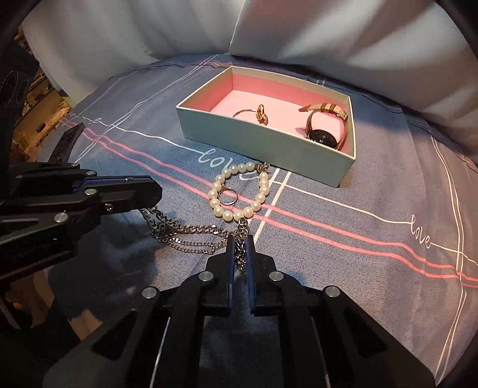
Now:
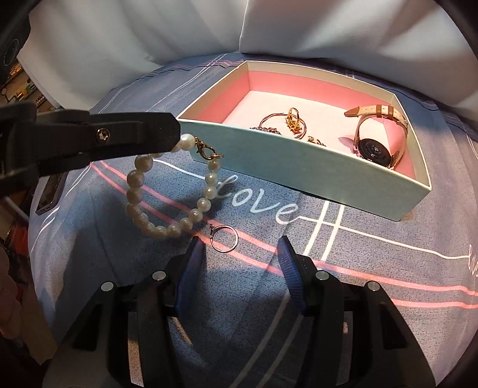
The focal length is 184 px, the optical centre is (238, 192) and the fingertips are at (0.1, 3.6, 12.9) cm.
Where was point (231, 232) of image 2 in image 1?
[207, 183]
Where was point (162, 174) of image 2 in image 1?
[161, 146]
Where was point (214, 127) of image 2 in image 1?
[203, 114]
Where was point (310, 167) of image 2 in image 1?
[268, 144]
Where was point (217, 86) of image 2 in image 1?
[207, 85]
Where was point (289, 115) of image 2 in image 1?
[258, 109]
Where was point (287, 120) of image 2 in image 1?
[256, 113]
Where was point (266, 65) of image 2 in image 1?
[247, 71]
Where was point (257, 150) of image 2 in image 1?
[230, 130]
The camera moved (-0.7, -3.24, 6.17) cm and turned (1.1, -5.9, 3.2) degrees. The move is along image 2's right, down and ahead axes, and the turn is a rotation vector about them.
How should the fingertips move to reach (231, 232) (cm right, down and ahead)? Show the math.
Same point in image 1: (207, 183)
Lens distortion: small
With the camera's turn undone = (207, 183) rotated by (-1.1, 5.9, -3.2) degrees = (226, 188)
Disparity in y = 188 - 232 = -44 px
Pixels from centre = 188 - 192 = -4 px
Depth = (focal length * move down - pixels from centre * move ahead) / disparity = (184 * (-3.24) - (-4) * 6.17) / (-44) = (-596.16 - (-24.68)) / (-44) = -571.48 / (-44) = 13.0 cm
Right of the camera = (x - centre x) * depth / focal length = (231 - 238) * 13.0 / 184 = -0.5 cm
Down from the camera = (y - centre y) * depth / focal length = (232 - 192) * 13.0 / 184 = 2.8 cm
Offset = (right, down, depth) - fingertips = (-0.5, 2.8, 13.0) - (0.1, 3.6, 12.9) = (-0.6, -0.8, 0.1) cm
Is that point where the fingertips would close? yes
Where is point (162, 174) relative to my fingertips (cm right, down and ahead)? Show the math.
Same point in image 1: (161, 146)
Lens distortion: too large to triangulate
Estimated depth ≈ 16.7 cm
Right of the camera ≈ -7.3 cm
Down from the camera ≈ -1.8 cm
Offset = (right, down, depth) - fingertips = (-7.3, -1.8, 16.7) - (0.1, 3.6, 12.9) = (-7.4, -5.4, 3.8) cm
Is that point where the fingertips would close? no
